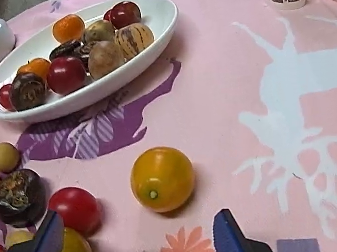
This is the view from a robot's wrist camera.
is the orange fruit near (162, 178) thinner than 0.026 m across no
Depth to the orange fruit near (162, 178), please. 0.157 m, roughly.
